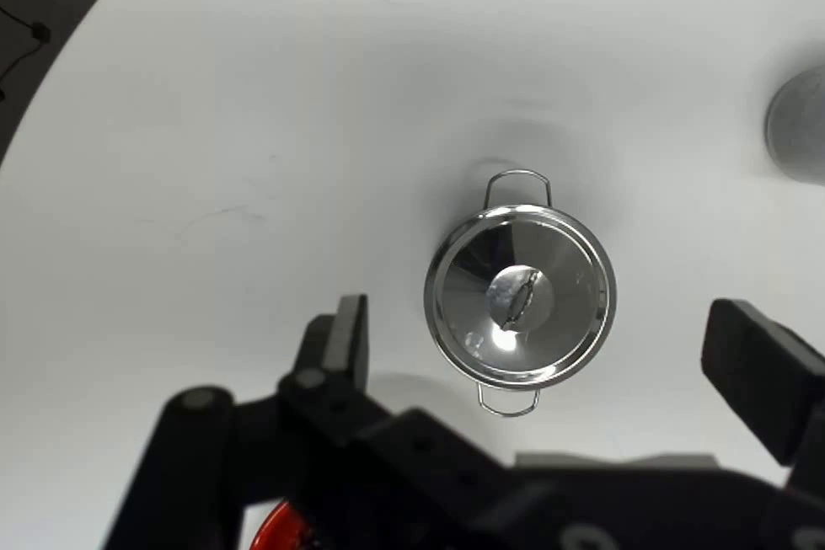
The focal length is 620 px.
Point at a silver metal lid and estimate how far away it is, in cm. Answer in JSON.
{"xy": [520, 283], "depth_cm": 32.4}
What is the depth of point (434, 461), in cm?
8.8
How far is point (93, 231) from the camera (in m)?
0.390
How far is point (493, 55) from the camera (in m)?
0.377
